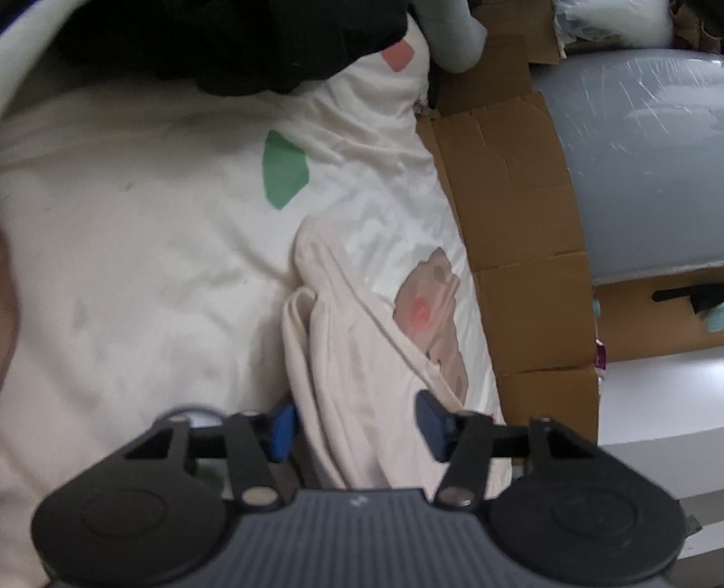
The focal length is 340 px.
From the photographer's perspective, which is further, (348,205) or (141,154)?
(348,205)

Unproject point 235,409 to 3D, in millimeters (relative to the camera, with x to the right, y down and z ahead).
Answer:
(-62, 46, 154)

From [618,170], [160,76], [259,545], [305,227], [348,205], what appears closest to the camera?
[259,545]

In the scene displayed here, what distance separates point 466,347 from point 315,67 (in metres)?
0.397

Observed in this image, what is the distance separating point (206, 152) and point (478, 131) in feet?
1.762

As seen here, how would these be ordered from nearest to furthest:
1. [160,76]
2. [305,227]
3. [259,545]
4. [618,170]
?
1. [259,545]
2. [160,76]
3. [305,227]
4. [618,170]

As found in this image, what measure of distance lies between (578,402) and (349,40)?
0.668 metres

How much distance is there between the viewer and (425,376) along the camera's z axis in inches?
11.99

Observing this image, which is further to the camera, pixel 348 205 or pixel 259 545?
pixel 348 205

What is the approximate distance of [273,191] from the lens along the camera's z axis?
7.47 inches

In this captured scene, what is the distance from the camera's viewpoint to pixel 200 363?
0.465ft

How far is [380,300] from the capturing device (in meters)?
0.275

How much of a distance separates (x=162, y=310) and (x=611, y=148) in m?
0.692

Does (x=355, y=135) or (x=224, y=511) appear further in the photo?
(x=355, y=135)

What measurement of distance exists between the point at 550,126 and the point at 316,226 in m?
0.511

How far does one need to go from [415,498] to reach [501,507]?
1.8cm

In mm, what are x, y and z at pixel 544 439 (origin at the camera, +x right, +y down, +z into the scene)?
(51, 33, 77)

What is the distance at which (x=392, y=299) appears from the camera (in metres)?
0.291

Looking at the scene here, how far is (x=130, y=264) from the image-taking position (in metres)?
0.117

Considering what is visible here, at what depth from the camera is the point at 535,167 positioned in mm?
486

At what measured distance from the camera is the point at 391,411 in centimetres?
25.7

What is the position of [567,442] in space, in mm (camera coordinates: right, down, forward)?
(58, 35, 75)

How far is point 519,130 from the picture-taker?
0.476m
